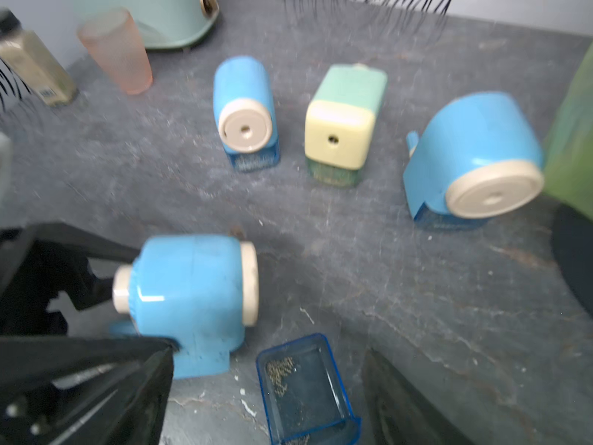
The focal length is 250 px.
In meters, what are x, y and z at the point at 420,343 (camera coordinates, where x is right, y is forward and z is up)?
(0.088, 0.192, -0.081)

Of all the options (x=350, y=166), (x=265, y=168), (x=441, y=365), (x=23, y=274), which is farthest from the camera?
(x=265, y=168)

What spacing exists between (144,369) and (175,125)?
0.313 metres

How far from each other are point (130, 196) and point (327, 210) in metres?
0.221

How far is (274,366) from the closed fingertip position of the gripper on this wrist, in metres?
0.104

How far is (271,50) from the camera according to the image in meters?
0.382

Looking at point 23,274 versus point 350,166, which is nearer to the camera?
point 23,274

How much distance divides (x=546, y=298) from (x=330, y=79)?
0.743ft

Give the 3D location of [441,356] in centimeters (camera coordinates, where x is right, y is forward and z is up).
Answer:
(10.0, 18.8, -8.8)

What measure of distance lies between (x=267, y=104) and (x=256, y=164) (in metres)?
0.065

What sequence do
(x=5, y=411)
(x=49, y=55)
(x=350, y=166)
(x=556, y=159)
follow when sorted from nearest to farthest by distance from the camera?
(x=5, y=411), (x=556, y=159), (x=350, y=166), (x=49, y=55)

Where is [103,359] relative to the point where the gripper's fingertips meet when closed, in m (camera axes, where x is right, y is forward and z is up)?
(-0.084, 0.017, -0.012)

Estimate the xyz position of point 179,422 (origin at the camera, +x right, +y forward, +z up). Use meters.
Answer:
(-0.085, 0.170, -0.134)

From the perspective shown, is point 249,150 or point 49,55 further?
point 49,55

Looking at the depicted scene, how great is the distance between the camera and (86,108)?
1.139ft

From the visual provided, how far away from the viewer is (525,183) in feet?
0.545

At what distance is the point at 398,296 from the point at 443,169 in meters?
0.094

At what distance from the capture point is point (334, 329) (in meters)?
0.197

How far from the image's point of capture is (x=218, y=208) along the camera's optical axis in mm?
253

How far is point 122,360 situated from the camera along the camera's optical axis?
0.120m

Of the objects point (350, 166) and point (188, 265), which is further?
point (350, 166)

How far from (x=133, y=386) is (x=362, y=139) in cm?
19.6

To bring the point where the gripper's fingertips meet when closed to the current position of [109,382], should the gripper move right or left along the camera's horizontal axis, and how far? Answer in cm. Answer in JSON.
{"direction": "left", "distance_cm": 9.0}

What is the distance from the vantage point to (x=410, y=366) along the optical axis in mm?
185

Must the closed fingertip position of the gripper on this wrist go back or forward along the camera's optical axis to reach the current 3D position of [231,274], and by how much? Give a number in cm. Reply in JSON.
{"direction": "forward", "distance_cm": 4.1}

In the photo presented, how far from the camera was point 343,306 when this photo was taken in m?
0.205

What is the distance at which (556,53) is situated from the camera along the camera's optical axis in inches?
13.25
